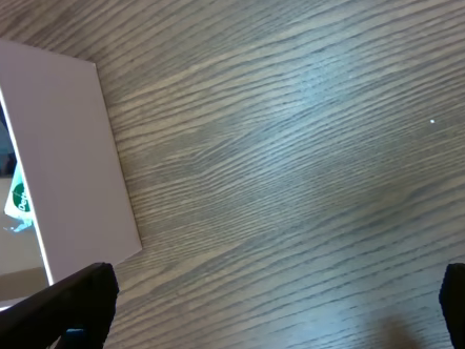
Input: Is the fingertip distance to the box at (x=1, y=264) shorter than 20 cm? (Y/N)
Output: N
